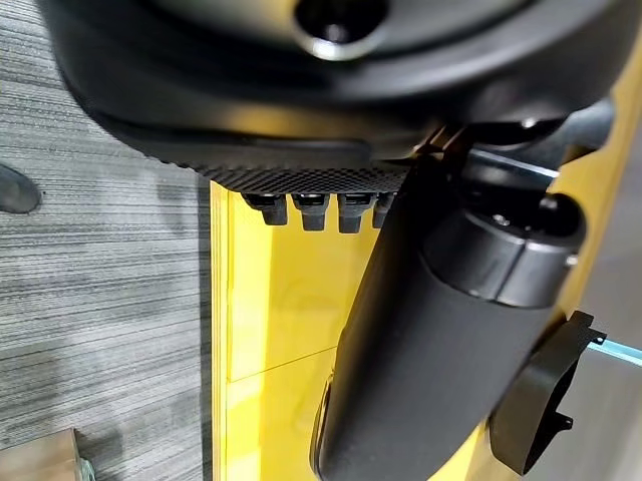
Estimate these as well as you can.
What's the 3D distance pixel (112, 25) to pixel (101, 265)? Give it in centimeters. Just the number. 62
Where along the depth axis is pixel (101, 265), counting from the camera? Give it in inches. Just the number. 21
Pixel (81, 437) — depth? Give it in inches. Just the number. 22
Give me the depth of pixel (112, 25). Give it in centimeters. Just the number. 4
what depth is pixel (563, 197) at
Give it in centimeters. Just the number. 5
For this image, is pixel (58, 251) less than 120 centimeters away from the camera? Yes
